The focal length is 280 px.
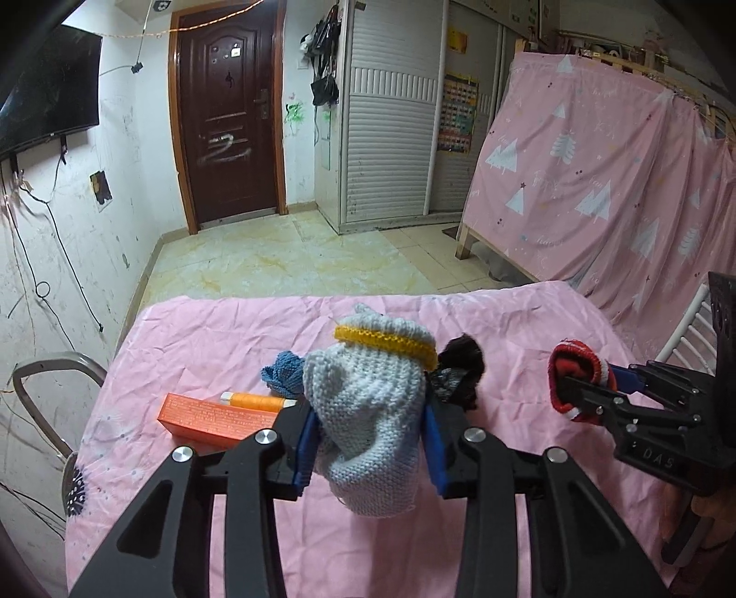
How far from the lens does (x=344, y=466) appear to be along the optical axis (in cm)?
8.4

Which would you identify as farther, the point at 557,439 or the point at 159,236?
the point at 159,236

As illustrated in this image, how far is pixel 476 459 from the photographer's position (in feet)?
0.225

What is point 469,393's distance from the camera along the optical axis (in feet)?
0.556

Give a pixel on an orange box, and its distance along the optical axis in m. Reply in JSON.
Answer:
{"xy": [216, 421], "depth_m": 0.151}

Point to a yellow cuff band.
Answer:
[386, 342]

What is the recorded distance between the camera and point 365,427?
0.281 feet

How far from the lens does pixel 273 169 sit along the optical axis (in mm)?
2037

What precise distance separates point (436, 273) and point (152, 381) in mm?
1663

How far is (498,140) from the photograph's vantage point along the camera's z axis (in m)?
1.297

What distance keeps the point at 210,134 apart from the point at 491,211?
6.943ft

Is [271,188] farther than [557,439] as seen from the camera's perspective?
Yes

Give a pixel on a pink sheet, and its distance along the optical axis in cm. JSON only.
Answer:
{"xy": [506, 330], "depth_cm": 26.1}

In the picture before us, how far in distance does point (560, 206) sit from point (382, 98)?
49.90 inches

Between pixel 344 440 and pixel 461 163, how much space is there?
2.480m

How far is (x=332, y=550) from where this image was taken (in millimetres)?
116

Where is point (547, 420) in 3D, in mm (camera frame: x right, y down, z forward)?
(144, 87, 185)

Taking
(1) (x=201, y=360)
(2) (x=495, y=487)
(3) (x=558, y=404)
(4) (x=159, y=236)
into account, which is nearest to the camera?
(2) (x=495, y=487)

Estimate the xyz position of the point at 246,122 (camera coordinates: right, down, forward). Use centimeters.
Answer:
(-97.0, -150.0, 168.8)

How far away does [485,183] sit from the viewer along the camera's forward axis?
1.453m
